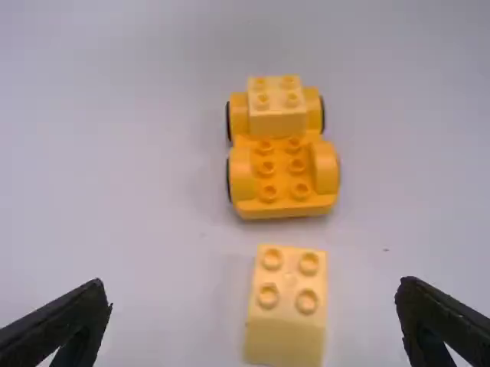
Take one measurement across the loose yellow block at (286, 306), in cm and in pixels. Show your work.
Real span ≈ 3.2 cm
Edge pixels: (248, 304), (326, 310)
Span in the image = √((326 - 248)² + (310 - 304)²) = 78 px
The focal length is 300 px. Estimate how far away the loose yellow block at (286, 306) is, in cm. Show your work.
Distance from the camera = focal length · real span / span in the image = 300 · 3.2 / 78 = 12.3 cm
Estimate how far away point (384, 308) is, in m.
0.140
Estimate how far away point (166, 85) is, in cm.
24.7
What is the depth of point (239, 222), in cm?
17.0
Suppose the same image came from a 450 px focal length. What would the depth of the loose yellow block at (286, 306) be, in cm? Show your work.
Distance from the camera = focal length · real span / span in the image = 450 · 3.2 / 78 = 18.5 cm
